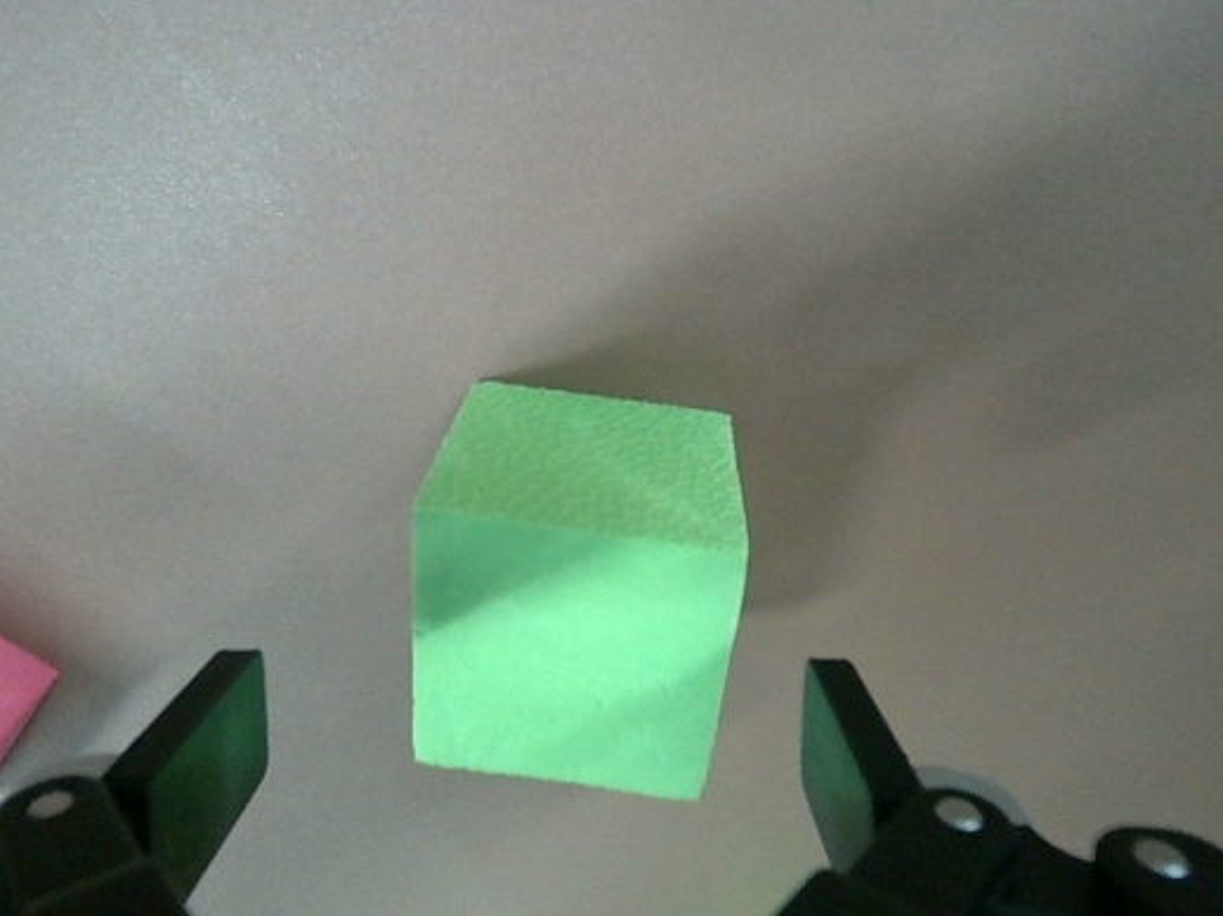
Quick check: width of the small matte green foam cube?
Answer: 5.8 centimetres.
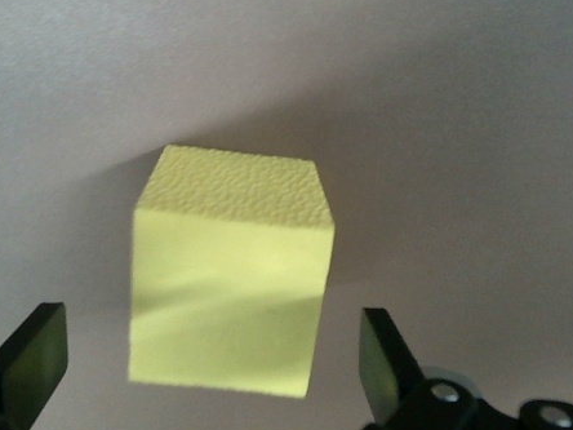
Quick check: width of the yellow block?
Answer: 5.8 centimetres.
